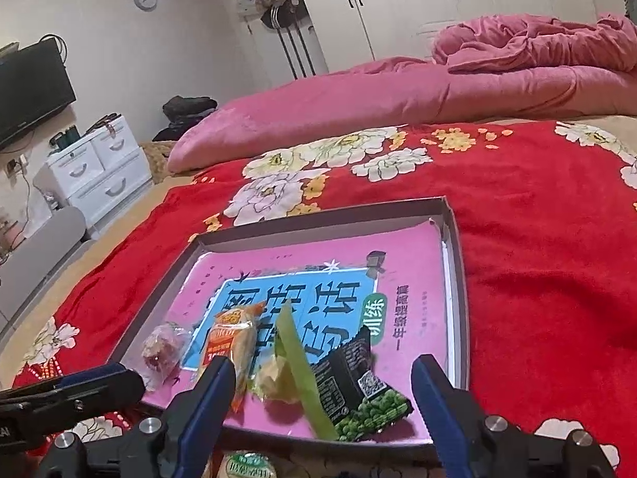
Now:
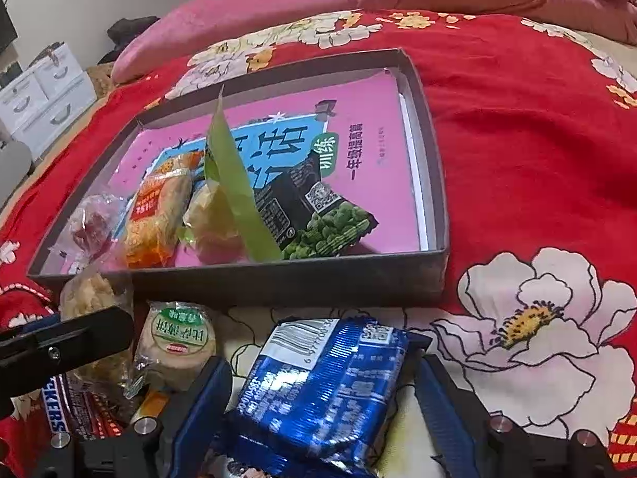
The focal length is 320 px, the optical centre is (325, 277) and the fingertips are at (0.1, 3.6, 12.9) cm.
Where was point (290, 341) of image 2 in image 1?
out of view
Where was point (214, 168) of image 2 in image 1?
[280, 344]
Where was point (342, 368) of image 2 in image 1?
out of view
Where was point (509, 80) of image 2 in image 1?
[543, 225]
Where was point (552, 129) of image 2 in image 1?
[577, 288]
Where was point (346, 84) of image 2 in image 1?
[394, 232]
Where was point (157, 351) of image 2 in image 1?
out of view
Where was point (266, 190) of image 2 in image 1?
[325, 364]
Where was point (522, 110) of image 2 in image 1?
[552, 271]
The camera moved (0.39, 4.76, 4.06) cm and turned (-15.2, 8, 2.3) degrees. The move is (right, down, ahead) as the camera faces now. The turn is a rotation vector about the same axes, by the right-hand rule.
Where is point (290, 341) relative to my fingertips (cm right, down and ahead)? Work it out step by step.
Match in image 1: out of view, so can't triangulate
Depth: about 11.2 cm
Right of the camera = (x - centre x) * depth / focal length = (290 - 325) * 11.2 / 320 = -1.2 cm
Down from the camera = (y - centre y) * depth / focal length = (341 - 277) * 11.2 / 320 = 2.2 cm
Offset = (right, down, depth) - fingertips = (-1.2, 2.2, 11.2) - (0.1, 3.6, 12.9) = (-1.3, -1.4, -1.7) cm
Between the fingers? maybe
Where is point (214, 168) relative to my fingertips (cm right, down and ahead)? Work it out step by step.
Match in image 1: (280, 344)
Lens distortion: too large to triangulate
Depth: about 13.9 cm
Right of the camera: about -5.3 cm
Down from the camera: about -5.2 cm
Offset = (right, down, depth) - fingertips = (-5.3, -5.2, 13.9) - (0.1, 3.6, 12.9) = (-5.4, -8.8, 1.0) cm
Between the fingers? no
